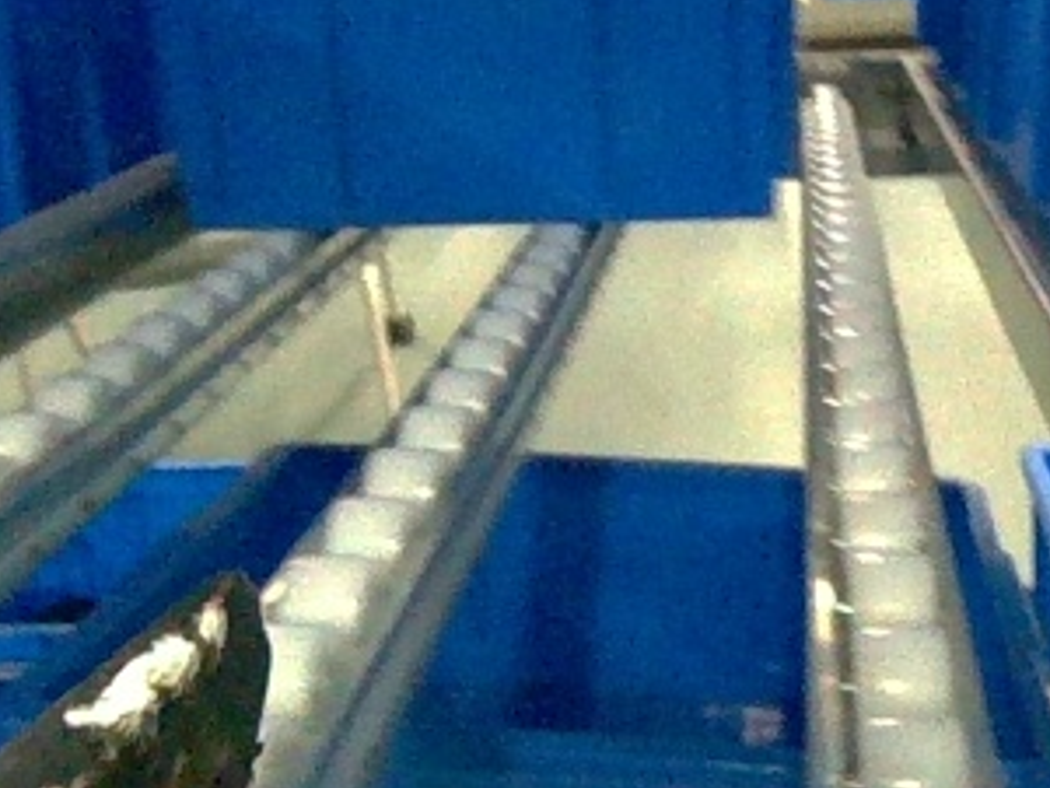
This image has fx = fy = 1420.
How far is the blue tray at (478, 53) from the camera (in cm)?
73.5
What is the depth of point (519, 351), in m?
0.585
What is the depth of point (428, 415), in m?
0.496
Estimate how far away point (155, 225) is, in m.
0.745
